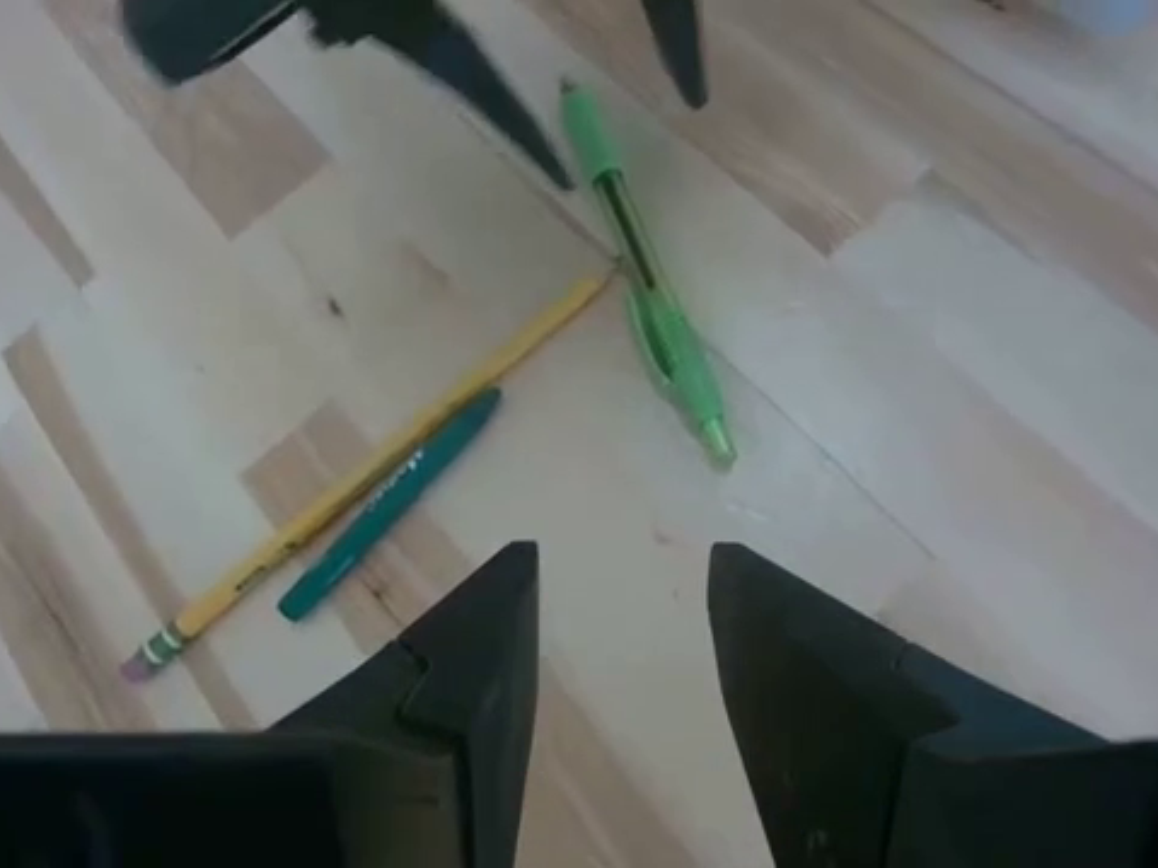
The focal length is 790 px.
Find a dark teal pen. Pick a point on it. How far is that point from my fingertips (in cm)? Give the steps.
Where the fingertips would meet: pixel (627, 573), depth: about 10.9 cm
Dark teal pen: pixel (395, 496), depth: about 23.1 cm
Forward = object depth - fingertip depth = 23.1 - 10.9 = 12.2 cm
Right of the fingertips: about -5.6 cm
Down from the fingertips: about -0.2 cm
Total distance = sqrt(forward^2 + right^2 + down^2) = sqrt(12.2^2 + (-5.6)^2 + (-0.2)^2) = 13.4 cm
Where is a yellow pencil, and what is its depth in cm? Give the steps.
Pixel: (165, 646)
Edge pixels: (127, 678), (594, 280)
Apparent size = sqrt((594 - 127)^2 + (678 - 280)^2) = 614 px
True size: about 18.5 cm
Depth = focal length * true size / apparent size = 790 * 18.5 / 614 = 23.8 cm
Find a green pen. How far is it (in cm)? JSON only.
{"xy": [670, 344], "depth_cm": 23.3}
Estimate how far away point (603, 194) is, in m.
0.25
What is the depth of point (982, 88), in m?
0.24
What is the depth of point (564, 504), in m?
0.23
